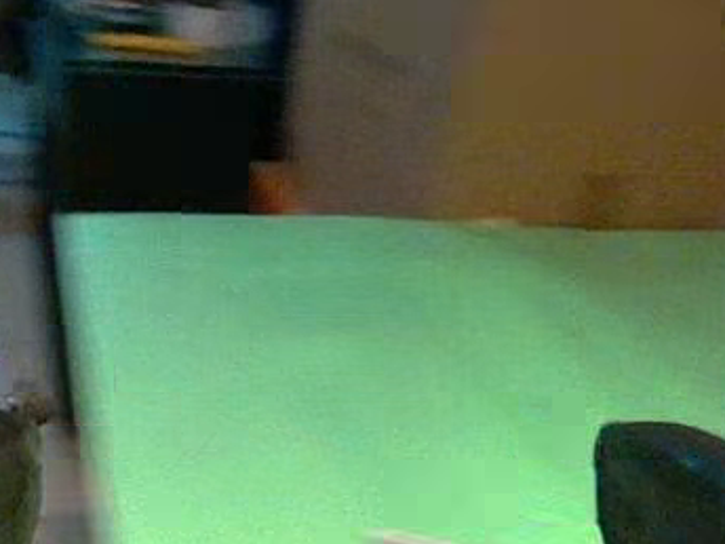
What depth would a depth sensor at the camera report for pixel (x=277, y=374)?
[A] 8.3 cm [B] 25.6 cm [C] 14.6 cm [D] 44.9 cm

D

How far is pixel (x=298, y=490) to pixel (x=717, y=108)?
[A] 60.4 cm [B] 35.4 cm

A

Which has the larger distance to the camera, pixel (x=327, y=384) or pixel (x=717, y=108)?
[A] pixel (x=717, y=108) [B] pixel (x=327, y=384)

A

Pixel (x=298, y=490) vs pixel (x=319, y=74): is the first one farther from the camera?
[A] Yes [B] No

B

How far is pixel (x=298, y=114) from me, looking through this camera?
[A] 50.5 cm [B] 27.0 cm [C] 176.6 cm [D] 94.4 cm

D

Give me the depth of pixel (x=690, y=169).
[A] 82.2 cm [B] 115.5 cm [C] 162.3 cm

A

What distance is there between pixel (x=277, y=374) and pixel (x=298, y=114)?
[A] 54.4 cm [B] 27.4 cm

A

